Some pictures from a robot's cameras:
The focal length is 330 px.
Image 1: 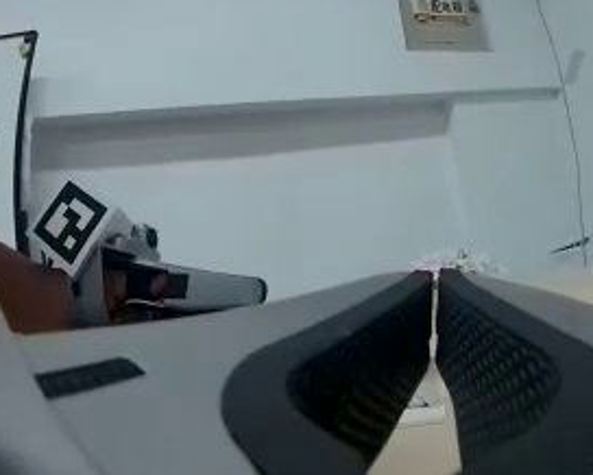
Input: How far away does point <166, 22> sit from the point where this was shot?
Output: 1.15 m
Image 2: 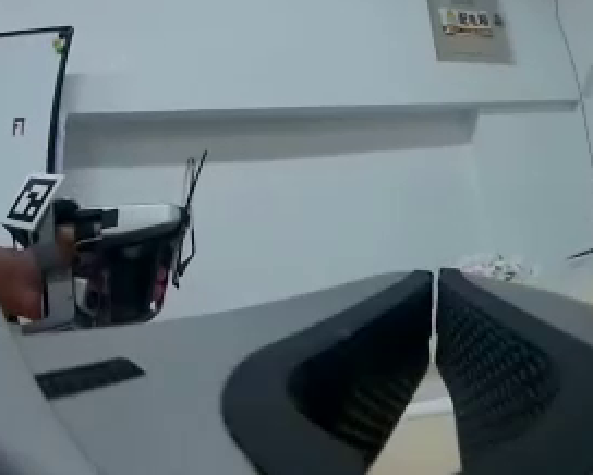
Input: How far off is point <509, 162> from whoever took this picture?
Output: 1.25 m
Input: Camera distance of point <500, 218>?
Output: 1.27 m
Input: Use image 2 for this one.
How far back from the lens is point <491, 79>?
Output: 1.16 m
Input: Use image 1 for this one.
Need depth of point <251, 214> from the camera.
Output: 1.34 m
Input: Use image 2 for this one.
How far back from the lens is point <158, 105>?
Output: 1.17 m
